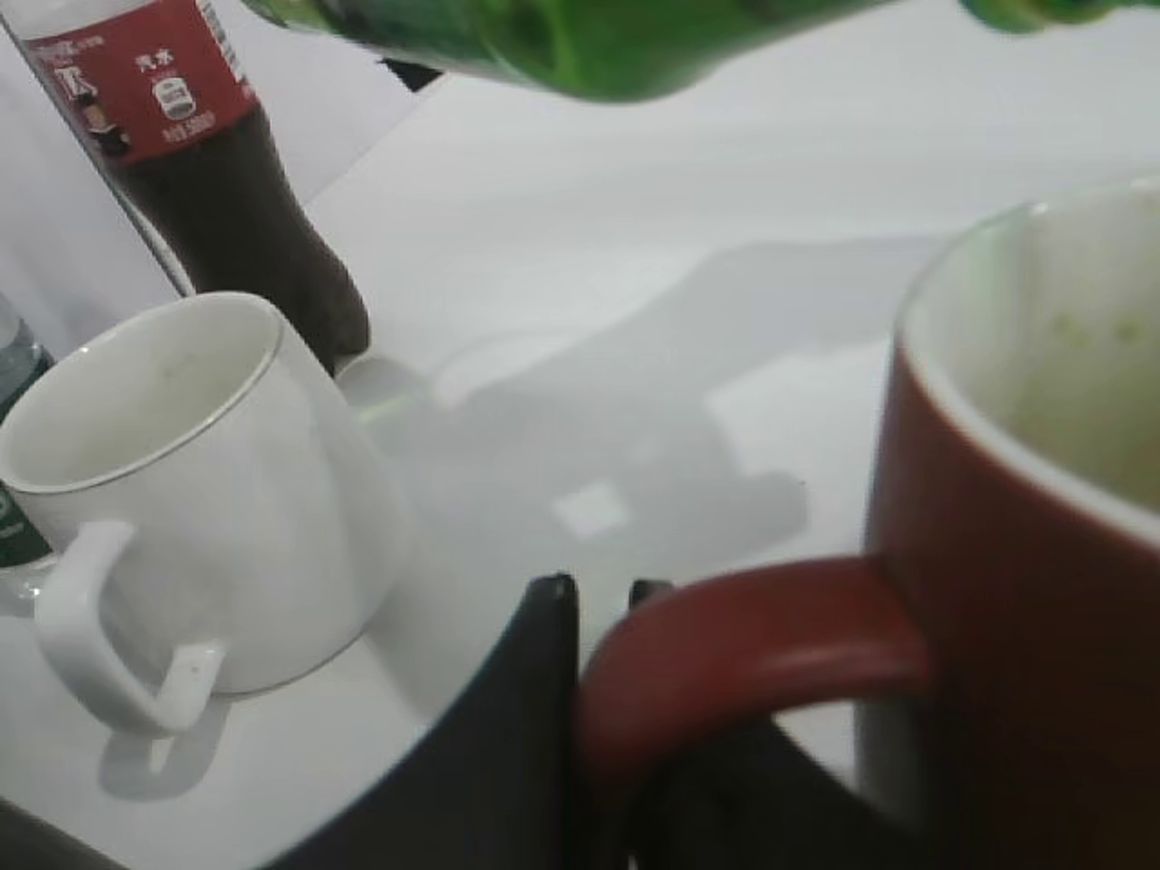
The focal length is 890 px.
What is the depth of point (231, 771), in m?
0.25
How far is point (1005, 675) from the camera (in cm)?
6.4
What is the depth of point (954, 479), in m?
0.07
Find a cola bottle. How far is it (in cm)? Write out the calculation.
Location: (191, 164)
Edges: (128, 212), (269, 119)
Apparent size = √((269 - 128)² + (212 - 119)²) = 169 px
Actual size ≈ 6.5 cm
Distance = focal length · actual size / apparent size = 890 · 6.5 / 169 = 34.2 cm
